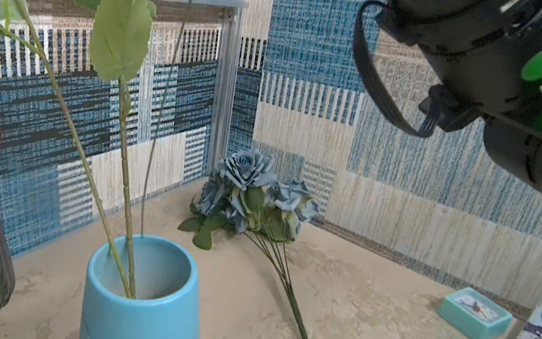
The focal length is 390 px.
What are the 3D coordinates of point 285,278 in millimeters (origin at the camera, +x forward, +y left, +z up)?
(623, -14, -156)

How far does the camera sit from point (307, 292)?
24.17 inches

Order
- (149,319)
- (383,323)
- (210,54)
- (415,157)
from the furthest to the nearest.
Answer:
(210,54), (415,157), (383,323), (149,319)

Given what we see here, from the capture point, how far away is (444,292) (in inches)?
27.54

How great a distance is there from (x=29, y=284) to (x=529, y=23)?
560mm

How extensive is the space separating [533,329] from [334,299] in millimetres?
252

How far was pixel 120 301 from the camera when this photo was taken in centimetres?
20.2

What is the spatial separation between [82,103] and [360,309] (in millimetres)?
523

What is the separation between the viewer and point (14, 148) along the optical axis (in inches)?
19.90

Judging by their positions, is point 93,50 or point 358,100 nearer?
point 93,50

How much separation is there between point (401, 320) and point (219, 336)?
10.59 inches

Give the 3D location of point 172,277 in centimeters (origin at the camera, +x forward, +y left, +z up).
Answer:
(26.2, 7.1, -7.0)

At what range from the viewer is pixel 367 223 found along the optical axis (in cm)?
83.1

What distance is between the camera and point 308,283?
0.634 metres

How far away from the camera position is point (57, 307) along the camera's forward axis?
1.489 ft

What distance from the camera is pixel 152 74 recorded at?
2.342 feet

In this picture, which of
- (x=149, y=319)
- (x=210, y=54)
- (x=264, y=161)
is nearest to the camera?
(x=149, y=319)

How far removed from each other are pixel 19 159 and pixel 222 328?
1.241 feet

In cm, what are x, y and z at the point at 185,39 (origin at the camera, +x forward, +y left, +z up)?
(76.5, 17.7, 24.8)

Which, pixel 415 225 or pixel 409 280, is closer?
pixel 409 280

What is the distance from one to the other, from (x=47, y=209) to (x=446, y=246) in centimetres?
69.3

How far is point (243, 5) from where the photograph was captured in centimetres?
80.0

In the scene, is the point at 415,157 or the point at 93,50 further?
the point at 415,157
